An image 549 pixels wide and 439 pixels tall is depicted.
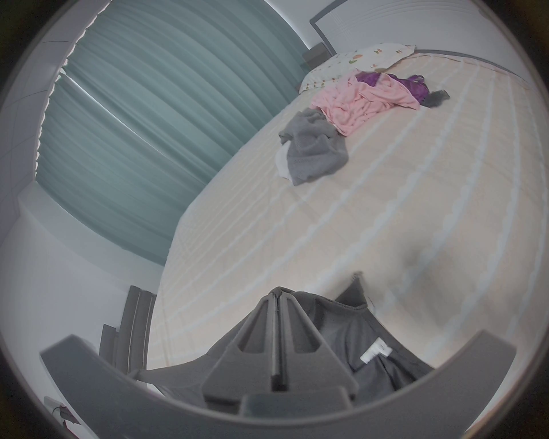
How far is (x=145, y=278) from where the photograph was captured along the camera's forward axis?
5.444 ft

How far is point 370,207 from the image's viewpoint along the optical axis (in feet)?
0.66

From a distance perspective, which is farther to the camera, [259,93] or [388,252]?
[259,93]

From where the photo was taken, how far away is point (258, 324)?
2.38 inches

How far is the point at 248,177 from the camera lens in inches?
23.17

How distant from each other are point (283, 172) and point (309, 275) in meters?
0.27

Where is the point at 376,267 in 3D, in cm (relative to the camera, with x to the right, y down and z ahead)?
(12.7, 6.1, 15.7)

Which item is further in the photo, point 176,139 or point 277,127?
point 176,139

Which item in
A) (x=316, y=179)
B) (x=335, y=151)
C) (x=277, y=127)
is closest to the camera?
(x=335, y=151)

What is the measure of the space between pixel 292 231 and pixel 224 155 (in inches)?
52.78

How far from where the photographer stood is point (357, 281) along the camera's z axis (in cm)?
16.4

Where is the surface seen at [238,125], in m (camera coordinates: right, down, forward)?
(-0.337, -0.869, 1.212)

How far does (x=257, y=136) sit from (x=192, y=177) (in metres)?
0.89

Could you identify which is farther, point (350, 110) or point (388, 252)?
point (350, 110)

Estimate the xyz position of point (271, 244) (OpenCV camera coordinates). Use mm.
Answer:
(-7, 52, 302)

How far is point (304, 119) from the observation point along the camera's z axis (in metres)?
0.28

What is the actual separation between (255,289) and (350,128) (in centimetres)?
43.1

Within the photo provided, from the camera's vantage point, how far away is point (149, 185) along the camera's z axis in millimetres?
1290

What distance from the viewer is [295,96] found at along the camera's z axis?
118.9cm

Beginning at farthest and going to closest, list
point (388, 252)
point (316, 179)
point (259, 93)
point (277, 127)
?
1. point (259, 93)
2. point (277, 127)
3. point (316, 179)
4. point (388, 252)

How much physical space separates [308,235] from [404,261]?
151 millimetres

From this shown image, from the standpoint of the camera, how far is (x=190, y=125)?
3.546ft

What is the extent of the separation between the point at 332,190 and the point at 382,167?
10.0 centimetres
